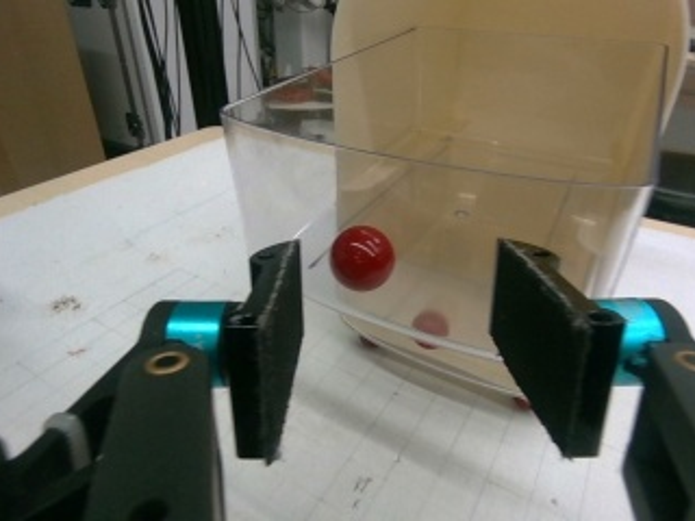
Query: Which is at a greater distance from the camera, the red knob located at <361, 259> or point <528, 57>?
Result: Point <528, 57> is deeper.
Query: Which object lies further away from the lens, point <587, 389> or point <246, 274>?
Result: Farther: point <246, 274>
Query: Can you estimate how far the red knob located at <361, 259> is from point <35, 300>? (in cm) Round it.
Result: ~30 centimeters
